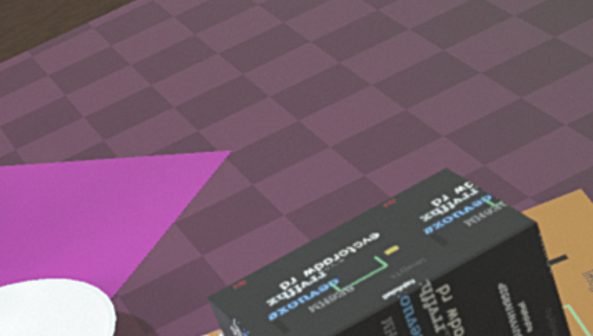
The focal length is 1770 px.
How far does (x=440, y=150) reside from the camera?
98.8cm

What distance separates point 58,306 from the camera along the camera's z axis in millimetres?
931

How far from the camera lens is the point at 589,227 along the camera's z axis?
80.0cm

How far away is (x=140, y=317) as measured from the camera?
0.933 metres

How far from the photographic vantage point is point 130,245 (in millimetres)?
1008

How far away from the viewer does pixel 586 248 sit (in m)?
0.786

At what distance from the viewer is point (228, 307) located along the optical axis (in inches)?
23.48
